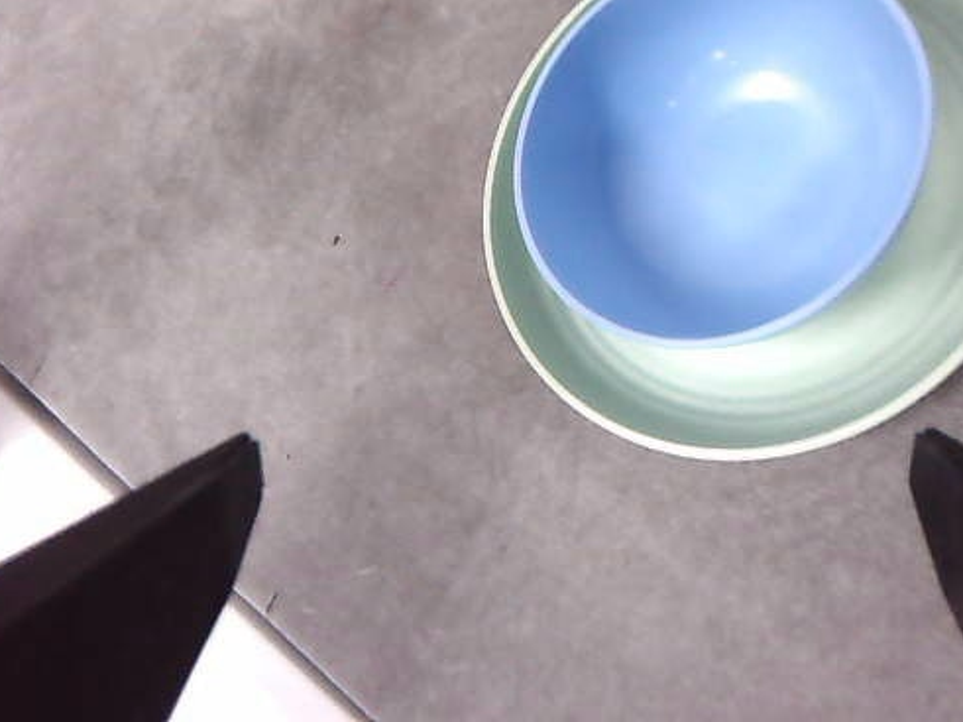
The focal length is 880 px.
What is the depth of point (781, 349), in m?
0.305
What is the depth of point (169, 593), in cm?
10.0
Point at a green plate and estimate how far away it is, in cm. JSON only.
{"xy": [802, 388], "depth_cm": 29.7}
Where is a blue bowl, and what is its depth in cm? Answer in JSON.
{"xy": [724, 130], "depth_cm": 33.9}
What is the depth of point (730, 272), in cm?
31.6
